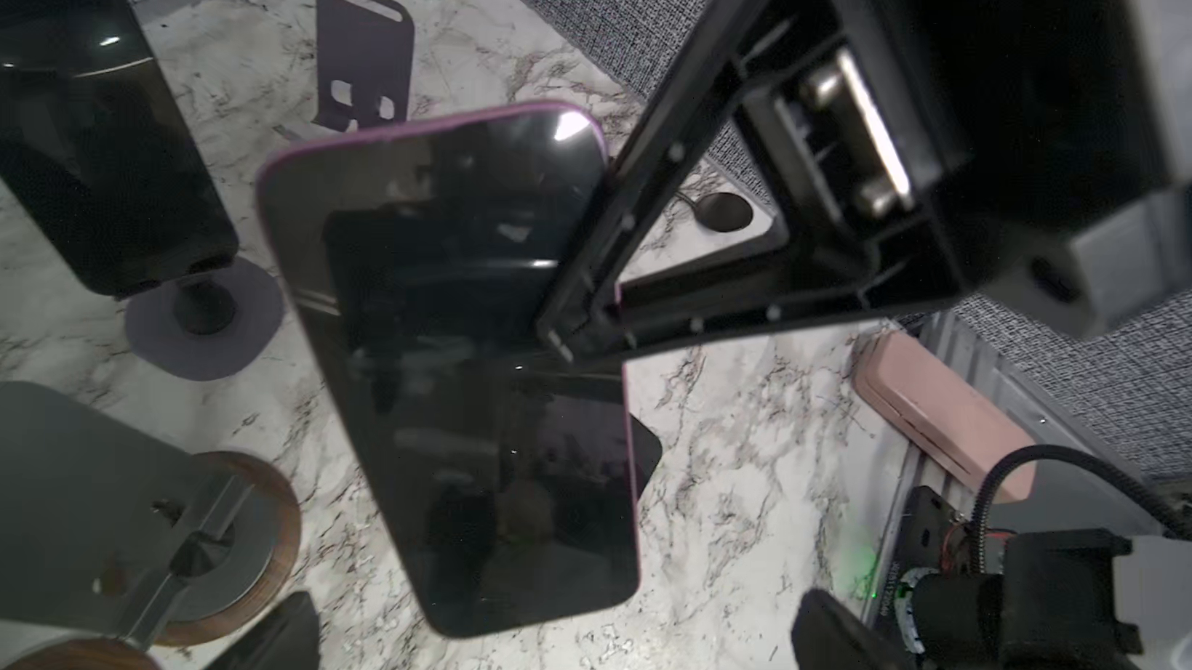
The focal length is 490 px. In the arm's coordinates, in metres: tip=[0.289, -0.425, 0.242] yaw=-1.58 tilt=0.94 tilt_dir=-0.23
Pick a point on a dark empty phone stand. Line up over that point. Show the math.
Dark empty phone stand: pixel (364, 59)
Where the gripper would land: (489, 611)
Offset right in the image ≈ -0.083 m
Offset up in the image ≈ 0.289 m
Image right, in the arm's axes = (cos(yaw), sin(yaw)) = (cos(-1.58), sin(-1.58)) = (-0.009, -1.000)
Image up, in the arm's axes = (-sin(yaw), cos(yaw)) = (1.000, -0.009)
Move = offset right × image right + offset up × image up = -0.083 × (-0.009, -1.000) + 0.289 × (1.000, -0.009) = (0.290, 0.080) m
Goal = tip + move = (0.289, -0.425) + (0.290, 0.080) = (0.579, -0.345) m
Distance to move = √(0.290² + 0.080²) = 0.301 m
Lined up before the move (within 0.02 m)? 0.301 ≥ 0.02, so no
